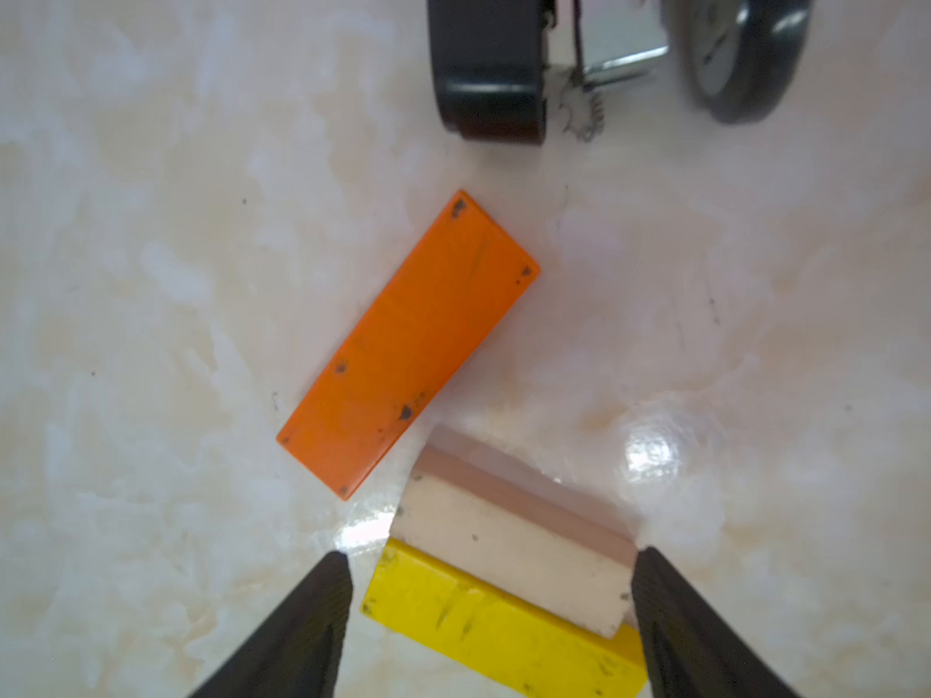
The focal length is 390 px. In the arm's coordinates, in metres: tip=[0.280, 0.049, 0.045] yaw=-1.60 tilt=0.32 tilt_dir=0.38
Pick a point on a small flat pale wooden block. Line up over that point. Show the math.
Small flat pale wooden block: pixel (514, 553)
Going straight down, the gripper lands at: (496, 521)
Offset right in the image ≈ 0.005 m
Offset up in the image ≈ -0.010 m
Image right, in the arm's axes = (cos(yaw), sin(yaw)) = (cos(-1.60), sin(-1.60)) = (-0.029, -1.000)
Image up, in the arm's axes = (-sin(yaw), cos(yaw)) = (1.000, -0.029)
Move = offset right × image right + offset up × image up = 0.005 × (-0.029, -1.000) + (-0.010) × (1.000, -0.029) = (-0.010, -0.005) m
New position = tip + move = (0.280, 0.049) + (-0.010, -0.005) = (0.270, 0.044) m
Length of the move = √((-0.010)² + (-0.005)²) = 0.011 m
Lined up before moving (within 0.02 m)? 0.011 < 0.02, so yes
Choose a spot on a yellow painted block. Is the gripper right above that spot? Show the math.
Yellow painted block: pixel (492, 628)
Going straight down, the gripper lands at: (496, 521)
Offset right in the image ≈ -0.001 m
Offset up in the image ≈ -0.034 m
Image right, in the arm's axes = (cos(yaw), sin(yaw)) = (cos(-1.60), sin(-1.60)) = (-0.029, -1.000)
Image up, in the arm's axes = (-sin(yaw), cos(yaw)) = (1.000, -0.029)
Move = offset right × image right + offset up × image up = -0.001 × (-0.029, -1.000) + (-0.034) × (1.000, -0.029) = (-0.034, 0.002) m
New position = tip + move = (0.280, 0.049) + (-0.034, 0.002) = (0.246, 0.051) m
Length of the move = √((-0.034)² + 0.002²) = 0.034 m
Lined up (within 0.02 m)? 0.034 ≥ 0.02, so no
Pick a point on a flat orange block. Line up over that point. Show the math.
Flat orange block: pixel (409, 344)
Going straight down, the gripper lands at: (496, 521)
Offset right in the image ≈ -0.024 m
Offset up in the image ≈ 0.049 m
Image right, in the arm's axes = (cos(yaw), sin(yaw)) = (cos(-1.60), sin(-1.60)) = (-0.029, -1.000)
Image up, in the arm's axes = (-sin(yaw), cos(yaw)) = (1.000, -0.029)
Move = offset right × image right + offset up × image up = -0.024 × (-0.029, -1.000) + 0.049 × (1.000, -0.029) = (0.050, 0.023) m
New position = tip + move = (0.280, 0.049) + (0.050, 0.023) = (0.330, 0.072) m
Length of the move = √(0.050² + 0.023²) = 0.055 m
Lined up before moving (within 0.02 m)? 0.055 ≥ 0.02, so no
